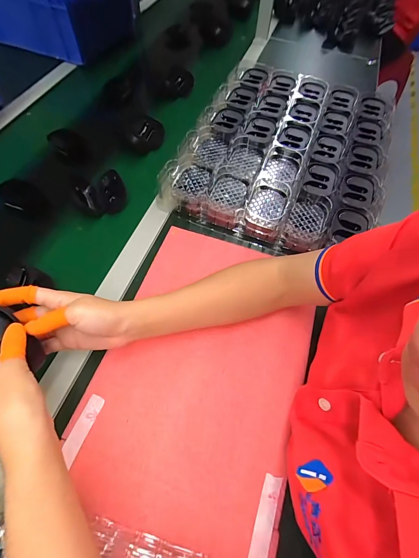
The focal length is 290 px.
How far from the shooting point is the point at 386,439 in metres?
0.206

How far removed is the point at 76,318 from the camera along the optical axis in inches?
12.73

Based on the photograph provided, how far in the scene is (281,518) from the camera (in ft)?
1.086

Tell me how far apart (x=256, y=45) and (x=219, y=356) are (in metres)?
1.070

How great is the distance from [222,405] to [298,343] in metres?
0.137

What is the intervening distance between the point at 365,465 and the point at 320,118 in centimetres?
68.7

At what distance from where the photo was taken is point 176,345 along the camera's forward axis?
1.379 feet

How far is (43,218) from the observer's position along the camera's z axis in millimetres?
559

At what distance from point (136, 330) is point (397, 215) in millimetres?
1522

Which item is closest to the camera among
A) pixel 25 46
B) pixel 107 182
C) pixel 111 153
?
pixel 107 182

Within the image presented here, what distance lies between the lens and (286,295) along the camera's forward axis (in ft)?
1.319

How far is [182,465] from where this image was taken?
349mm

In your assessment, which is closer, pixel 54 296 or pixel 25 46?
pixel 54 296

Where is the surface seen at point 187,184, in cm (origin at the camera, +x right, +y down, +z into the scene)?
(-4.1, -17.7, 54.9)

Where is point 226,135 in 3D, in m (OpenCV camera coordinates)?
(0.036, -0.302, 0.616)

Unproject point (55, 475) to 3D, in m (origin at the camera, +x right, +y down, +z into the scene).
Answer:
(-0.127, 0.162, 0.242)

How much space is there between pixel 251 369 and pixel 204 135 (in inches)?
18.72

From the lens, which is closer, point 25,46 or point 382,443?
point 382,443

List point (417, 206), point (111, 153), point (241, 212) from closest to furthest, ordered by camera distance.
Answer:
point (241, 212) < point (111, 153) < point (417, 206)

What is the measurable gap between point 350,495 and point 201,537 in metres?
0.189

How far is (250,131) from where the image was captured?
2.052 ft

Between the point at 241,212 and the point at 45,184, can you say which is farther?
the point at 45,184

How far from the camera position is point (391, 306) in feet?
0.903
